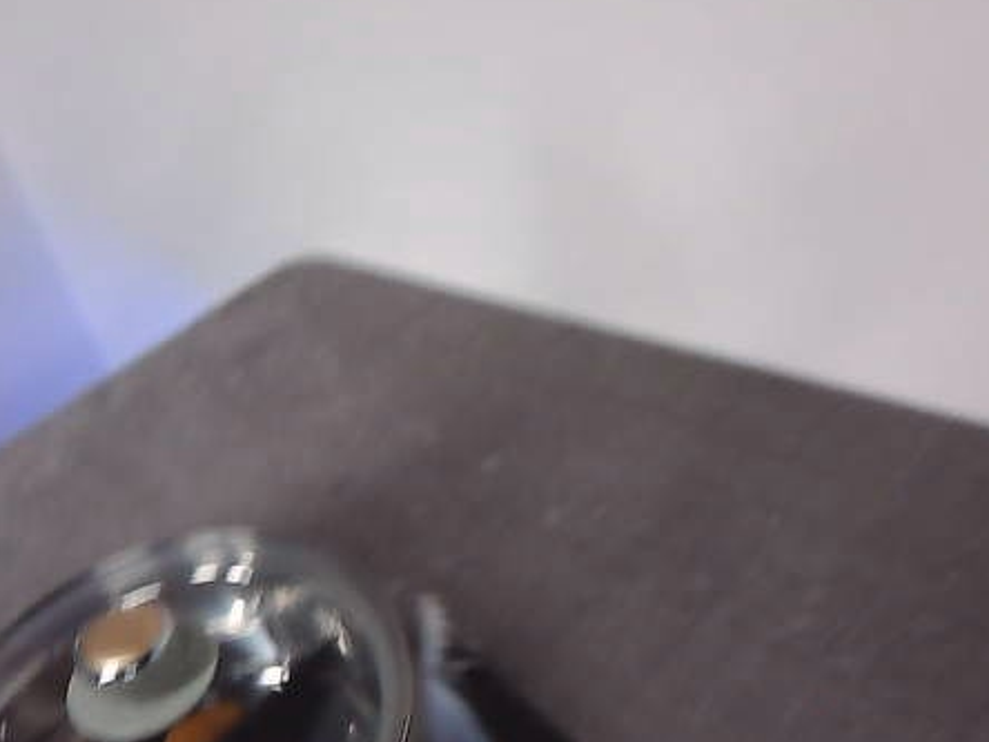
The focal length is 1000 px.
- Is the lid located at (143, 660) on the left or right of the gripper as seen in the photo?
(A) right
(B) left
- B
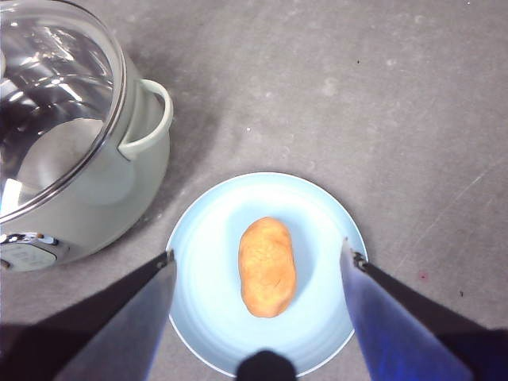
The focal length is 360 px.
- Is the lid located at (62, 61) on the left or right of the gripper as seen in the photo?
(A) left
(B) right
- A
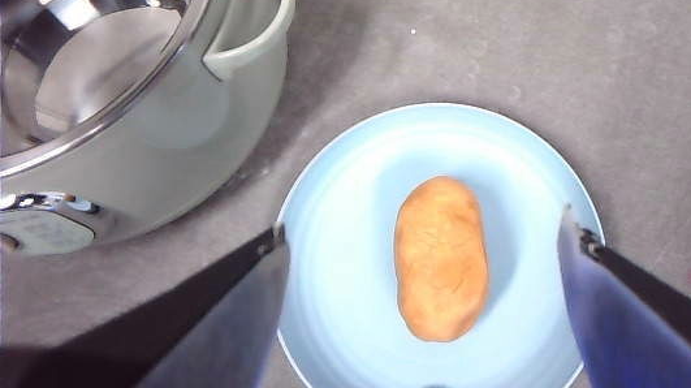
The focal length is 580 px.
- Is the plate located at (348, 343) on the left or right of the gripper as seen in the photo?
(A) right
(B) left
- B
